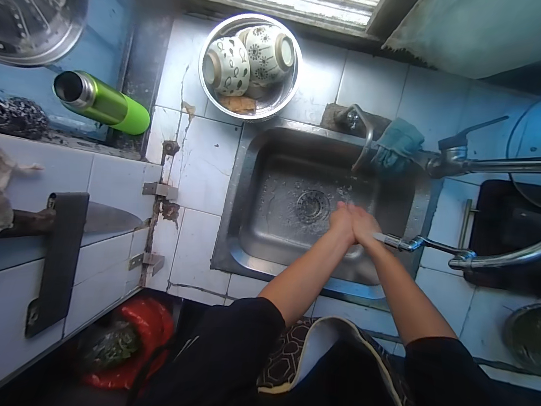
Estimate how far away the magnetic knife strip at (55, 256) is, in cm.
34.4
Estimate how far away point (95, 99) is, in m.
0.462
